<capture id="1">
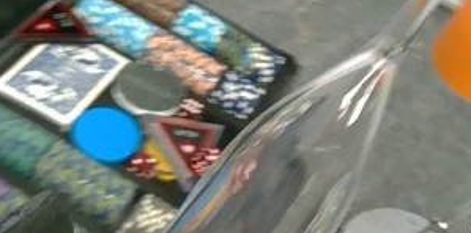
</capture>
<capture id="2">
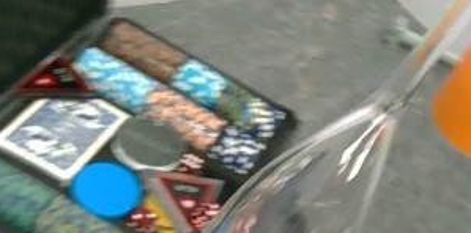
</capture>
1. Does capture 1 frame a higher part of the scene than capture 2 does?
no
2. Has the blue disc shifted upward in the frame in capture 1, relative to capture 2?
yes
